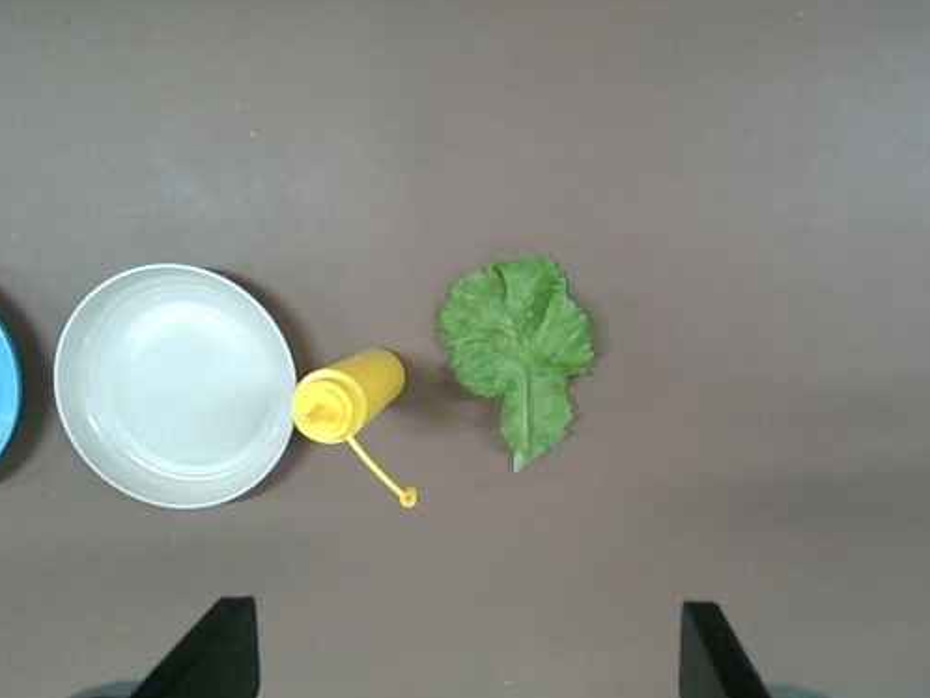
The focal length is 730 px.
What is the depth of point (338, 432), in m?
0.446
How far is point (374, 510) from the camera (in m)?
0.610
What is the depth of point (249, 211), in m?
0.579
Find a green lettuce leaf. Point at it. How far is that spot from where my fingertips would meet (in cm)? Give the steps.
Where the fingertips would meet: pixel (476, 618), depth ≈ 16.4 cm
Green lettuce leaf: pixel (512, 329), depth ≈ 56.7 cm
Forward = object depth − fingertip depth = 56.7 − 16.4 = 40.3 cm
Right of the fingertips ≈ 0.2 cm
Down from the fingertips ≈ -8.0 cm
Straight-line distance = √(forward² + right² + down²) = √(40.3² + 0.2² + (-8.0)²) = 41.1 cm
